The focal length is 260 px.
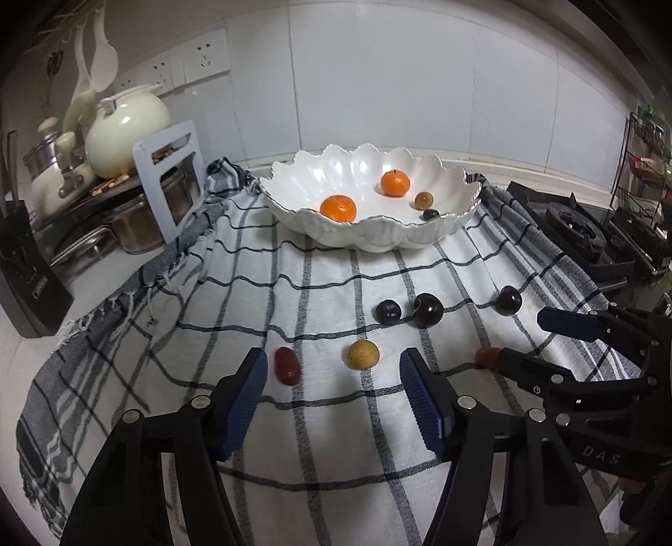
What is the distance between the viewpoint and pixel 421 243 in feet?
0.817

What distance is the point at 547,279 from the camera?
8.75 inches

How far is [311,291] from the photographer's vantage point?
249 mm

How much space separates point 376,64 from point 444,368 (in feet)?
1.510

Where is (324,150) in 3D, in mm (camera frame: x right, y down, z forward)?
(-14, -231, 399)

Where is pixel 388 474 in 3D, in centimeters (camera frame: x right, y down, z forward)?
(3.5, 11.9, 12.7)

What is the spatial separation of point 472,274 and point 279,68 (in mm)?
431

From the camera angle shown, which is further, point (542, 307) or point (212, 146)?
point (212, 146)

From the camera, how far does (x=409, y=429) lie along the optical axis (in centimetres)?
14.9

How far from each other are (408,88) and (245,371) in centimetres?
48.9

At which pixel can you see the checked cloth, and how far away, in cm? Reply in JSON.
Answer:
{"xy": [252, 303], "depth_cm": 24.1}

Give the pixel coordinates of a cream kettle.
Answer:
(126, 135)

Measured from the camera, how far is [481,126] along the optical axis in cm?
38.7

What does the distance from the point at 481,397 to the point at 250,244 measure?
0.989 feet

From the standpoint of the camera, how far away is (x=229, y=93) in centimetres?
33.2

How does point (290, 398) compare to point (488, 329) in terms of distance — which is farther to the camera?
point (488, 329)

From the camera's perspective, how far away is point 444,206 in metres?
0.326

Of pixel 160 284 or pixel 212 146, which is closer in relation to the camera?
pixel 160 284

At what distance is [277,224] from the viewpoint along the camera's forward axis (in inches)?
13.69
